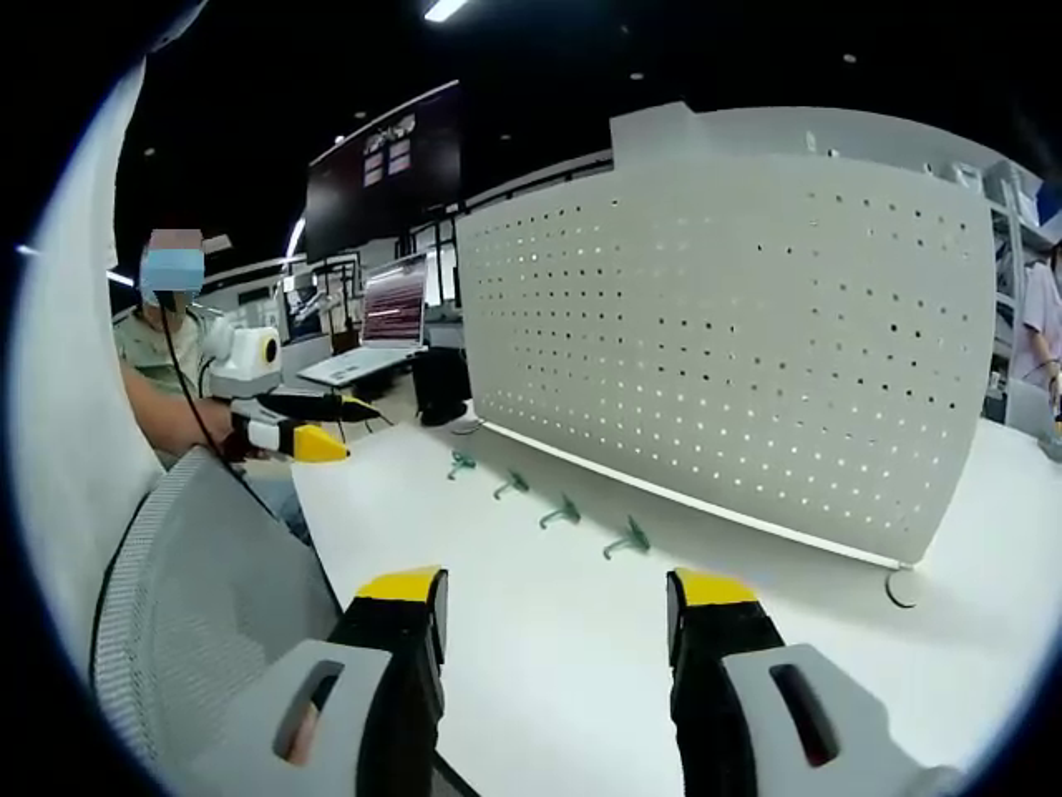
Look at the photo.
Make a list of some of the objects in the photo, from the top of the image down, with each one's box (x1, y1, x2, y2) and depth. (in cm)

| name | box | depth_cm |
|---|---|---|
| large black screen | [305, 83, 461, 262] | 63.9 |
| white pegboard | [458, 156, 994, 563] | 24.8 |
| silver laptop | [299, 252, 433, 387] | 84.9 |
| green plastic hook | [602, 516, 650, 560] | 33.3 |

